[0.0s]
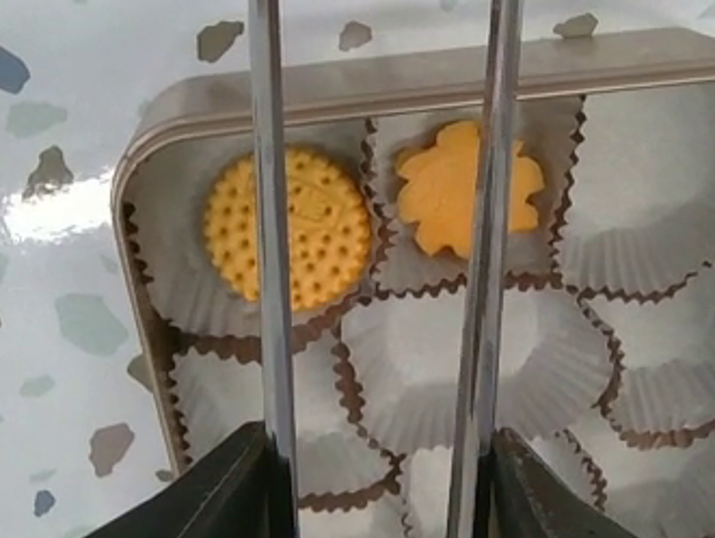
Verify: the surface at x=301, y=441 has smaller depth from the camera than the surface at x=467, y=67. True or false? False
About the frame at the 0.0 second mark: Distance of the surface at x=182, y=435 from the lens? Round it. The z-distance from the camera to the surface at x=182, y=435 is 25 centimetres.
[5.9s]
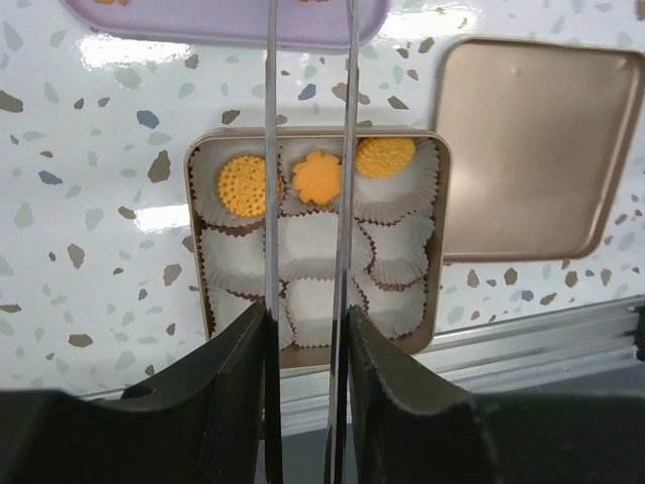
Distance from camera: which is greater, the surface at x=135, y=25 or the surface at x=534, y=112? Depth comparison of the surface at x=135, y=25 and the surface at x=534, y=112: the farther is the surface at x=534, y=112.
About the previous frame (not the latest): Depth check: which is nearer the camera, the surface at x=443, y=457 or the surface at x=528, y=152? Between the surface at x=443, y=457 and the surface at x=528, y=152, the one more in the foreground is the surface at x=528, y=152.
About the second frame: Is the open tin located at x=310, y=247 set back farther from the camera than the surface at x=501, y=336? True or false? False
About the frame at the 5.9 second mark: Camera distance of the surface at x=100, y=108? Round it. Relative to the camera, the surface at x=100, y=108 sits at a depth of 28 centimetres.
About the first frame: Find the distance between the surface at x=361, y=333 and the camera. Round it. The surface at x=361, y=333 sits 26 centimetres from the camera.
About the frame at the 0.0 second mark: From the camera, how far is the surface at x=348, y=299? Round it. From where the picture was taken, the surface at x=348, y=299 is about 25 centimetres away.
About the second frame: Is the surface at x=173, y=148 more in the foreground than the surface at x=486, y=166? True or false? True
